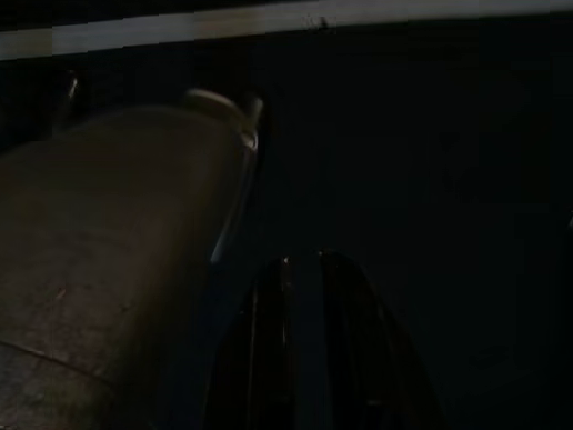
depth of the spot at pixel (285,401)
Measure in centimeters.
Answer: 6.9
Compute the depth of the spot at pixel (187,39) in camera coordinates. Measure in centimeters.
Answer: 54.2
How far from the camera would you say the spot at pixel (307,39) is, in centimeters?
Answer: 55.1
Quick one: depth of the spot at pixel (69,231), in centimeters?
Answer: 8.7
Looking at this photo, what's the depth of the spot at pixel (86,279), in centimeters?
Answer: 8.2
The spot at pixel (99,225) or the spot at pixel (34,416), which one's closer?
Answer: spot at pixel (34,416)
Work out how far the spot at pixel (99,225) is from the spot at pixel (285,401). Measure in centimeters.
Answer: 5.1
